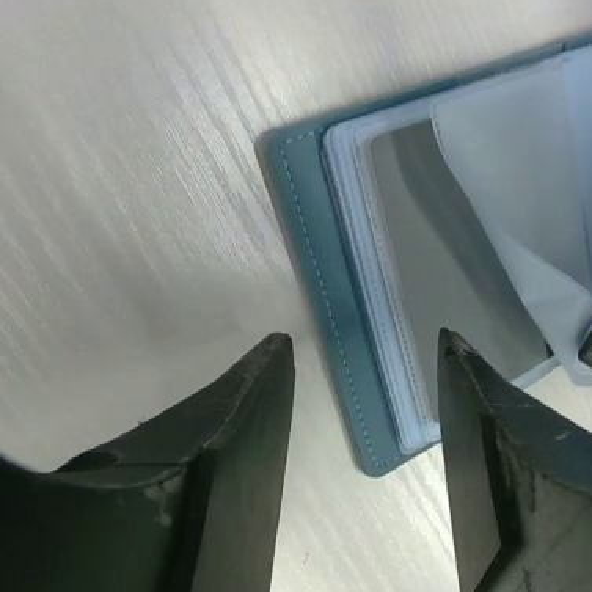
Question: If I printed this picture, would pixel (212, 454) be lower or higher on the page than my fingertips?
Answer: In the picture, pixel (212, 454) appears lower than the fingertips.

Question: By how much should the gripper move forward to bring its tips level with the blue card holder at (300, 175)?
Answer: 3.6 centimeters along the approach axis.

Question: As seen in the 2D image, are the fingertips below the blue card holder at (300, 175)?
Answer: Yes.

